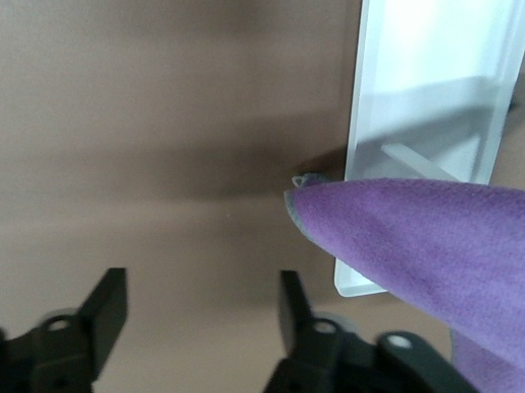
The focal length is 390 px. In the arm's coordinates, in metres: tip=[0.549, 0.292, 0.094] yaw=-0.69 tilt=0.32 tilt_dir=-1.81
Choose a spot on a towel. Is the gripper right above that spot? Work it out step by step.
Towel: at (460, 250)
Where the gripper would land: (190, 195)
Offset right in the image ≈ 0.108 m
Offset up in the image ≈ 0.019 m, after correcting for the viewing angle (in raw pixels, the point is below the landing spot)
Image right, in the arm's axes = (cos(yaw), sin(yaw)) = (cos(-0.69), sin(-0.69)) = (0.771, -0.637)
Image up, in the arm's axes = (-sin(yaw), cos(yaw)) = (0.637, 0.771)
Move = offset right × image right + offset up × image up = 0.108 × (0.771, -0.637) + 0.019 × (0.637, 0.771) = (0.095, -0.054) m
New position = tip + move = (0.549, 0.292) + (0.095, -0.054) = (0.644, 0.238) m
Length of the move = √(0.095² + (-0.054)²) = 0.109 m
Lined up (within 0.02 m)? 0.109 ≥ 0.02, so no
